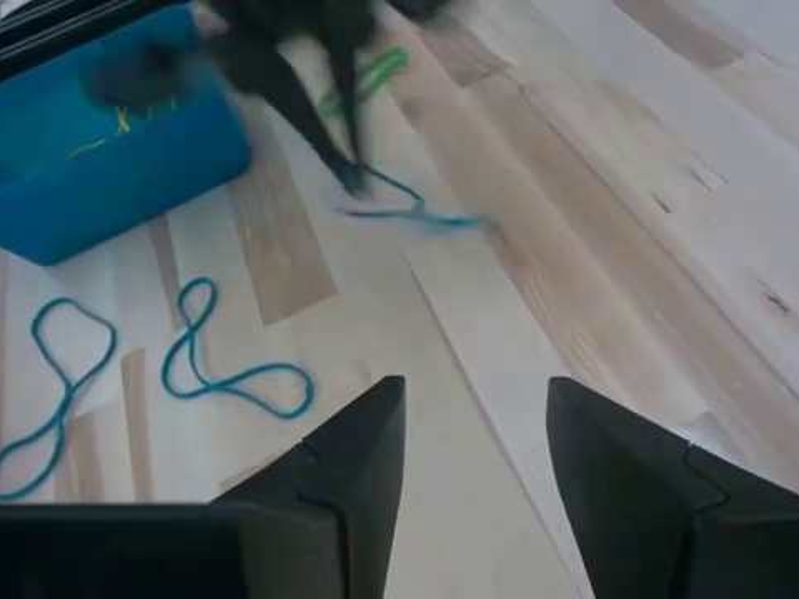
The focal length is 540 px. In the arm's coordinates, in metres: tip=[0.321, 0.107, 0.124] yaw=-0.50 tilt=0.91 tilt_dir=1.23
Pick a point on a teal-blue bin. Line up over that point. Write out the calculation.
Teal-blue bin: pixel (42, 192)
Where the gripper would land: (521, 517)
Gap right in the image ≈ -0.267 m
Gap up in the image ≈ 0.184 m
Image right, in the arm's axes = (cos(yaw), sin(yaw)) = (cos(-0.50), sin(-0.50)) = (0.878, -0.479)
Image up, in the arm's axes = (-sin(yaw), cos(yaw)) = (0.479, 0.878)
Move = gap right · image right + gap up · image up = -0.267 · (0.878, -0.479) + 0.184 · (0.479, 0.878) = (-0.146, 0.289) m
Goal = tip + move = (0.321, 0.107) + (-0.146, 0.289) = (0.175, 0.396) m
Length of the move = √((-0.146)² + 0.289²) = 0.324 m
Already lined up (within 0.02 m)? 0.324 ≥ 0.02, so no
